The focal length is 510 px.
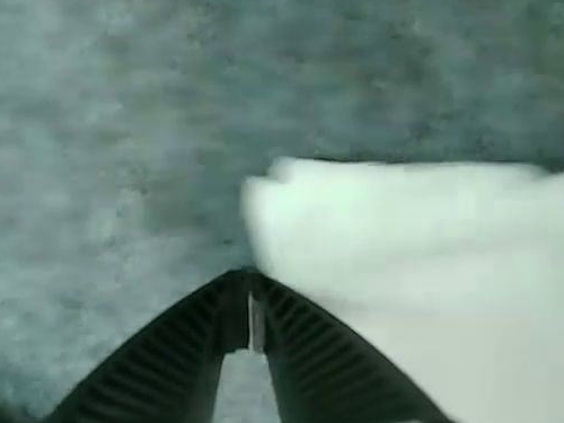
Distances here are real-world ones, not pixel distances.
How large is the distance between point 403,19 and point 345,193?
0.122ft

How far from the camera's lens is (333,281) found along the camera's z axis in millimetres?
120

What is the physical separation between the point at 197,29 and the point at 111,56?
18 mm

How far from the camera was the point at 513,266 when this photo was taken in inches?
4.68

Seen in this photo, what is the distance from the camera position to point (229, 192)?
11.4cm

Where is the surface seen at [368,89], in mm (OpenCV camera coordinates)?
(18, -25, 104)

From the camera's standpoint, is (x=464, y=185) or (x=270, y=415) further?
(x=270, y=415)

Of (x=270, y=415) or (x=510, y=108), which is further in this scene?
(x=270, y=415)

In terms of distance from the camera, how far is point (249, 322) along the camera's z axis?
0.399ft

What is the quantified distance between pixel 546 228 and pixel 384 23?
2.33 inches

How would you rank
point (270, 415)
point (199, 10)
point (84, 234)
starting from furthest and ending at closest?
point (270, 415)
point (84, 234)
point (199, 10)

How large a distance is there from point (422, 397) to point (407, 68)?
63 mm

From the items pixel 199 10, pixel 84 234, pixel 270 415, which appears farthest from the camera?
pixel 270 415

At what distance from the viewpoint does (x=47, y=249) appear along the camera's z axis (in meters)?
0.118

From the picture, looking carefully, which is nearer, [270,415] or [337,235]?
[337,235]

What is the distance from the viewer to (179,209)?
4.52 inches

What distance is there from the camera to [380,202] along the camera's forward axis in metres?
0.111

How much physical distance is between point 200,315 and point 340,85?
0.057 meters

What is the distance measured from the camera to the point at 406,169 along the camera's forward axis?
0.113 m

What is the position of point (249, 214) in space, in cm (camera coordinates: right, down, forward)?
(-0.7, 0.1, 11.6)

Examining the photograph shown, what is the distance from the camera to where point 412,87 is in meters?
0.105

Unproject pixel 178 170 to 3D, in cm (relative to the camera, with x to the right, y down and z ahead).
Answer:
(-2.3, -0.9, 11.1)
